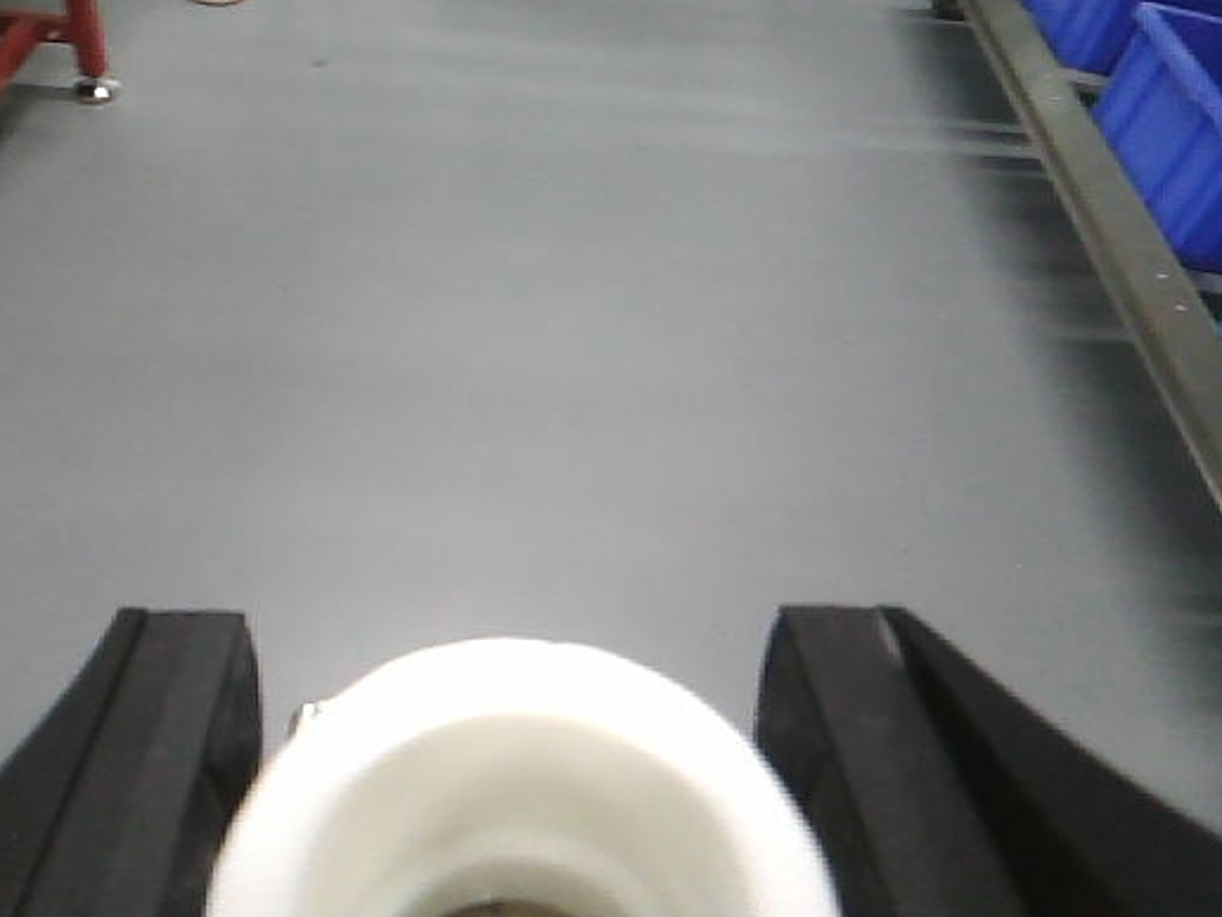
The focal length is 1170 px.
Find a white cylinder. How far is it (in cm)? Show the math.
Pixel: (500, 768)
Edge pixels: (240, 810), (796, 810)
Size in pixels = 796 − 240 = 556 px
Physical size ≈ 4.8 cm
Distance = focal length × physical size / size in pixels = 1170 × 4.8 / 556 = 10.1 cm
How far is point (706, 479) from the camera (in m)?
1.547
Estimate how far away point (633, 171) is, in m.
2.070
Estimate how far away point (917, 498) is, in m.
1.538
